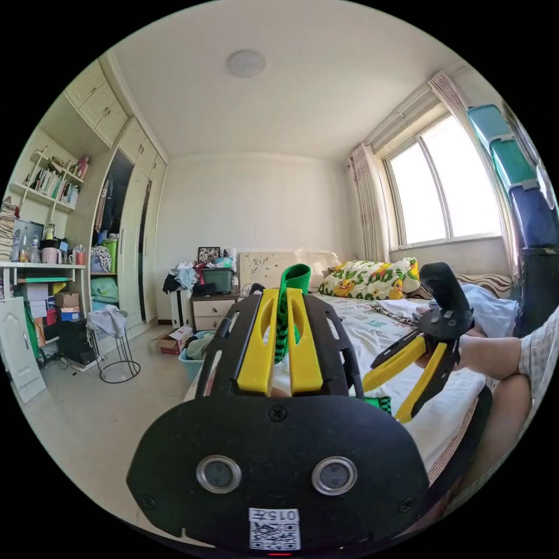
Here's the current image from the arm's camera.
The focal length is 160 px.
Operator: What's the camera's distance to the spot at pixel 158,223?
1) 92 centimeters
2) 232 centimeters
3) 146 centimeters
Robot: 2) 232 centimeters
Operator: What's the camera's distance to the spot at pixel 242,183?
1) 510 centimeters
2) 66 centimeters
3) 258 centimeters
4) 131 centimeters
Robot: 3) 258 centimeters
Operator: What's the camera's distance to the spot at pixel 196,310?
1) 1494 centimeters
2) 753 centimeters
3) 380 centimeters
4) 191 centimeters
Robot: 4) 191 centimeters
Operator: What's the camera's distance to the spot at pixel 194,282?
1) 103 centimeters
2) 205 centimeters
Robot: 2) 205 centimeters
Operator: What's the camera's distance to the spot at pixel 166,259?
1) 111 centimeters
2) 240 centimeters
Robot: 2) 240 centimeters
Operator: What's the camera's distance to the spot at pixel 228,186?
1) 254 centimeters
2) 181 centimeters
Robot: 1) 254 centimeters
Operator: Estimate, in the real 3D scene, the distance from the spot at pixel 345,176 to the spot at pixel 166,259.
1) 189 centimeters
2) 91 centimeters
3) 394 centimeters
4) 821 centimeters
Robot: 3) 394 centimeters
